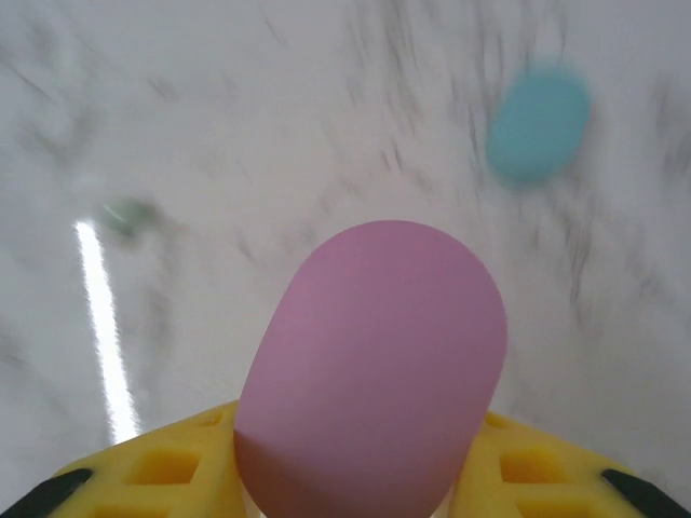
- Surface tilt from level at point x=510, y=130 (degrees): 3
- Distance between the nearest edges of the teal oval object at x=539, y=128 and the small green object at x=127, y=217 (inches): 6.7
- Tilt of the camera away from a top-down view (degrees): 13
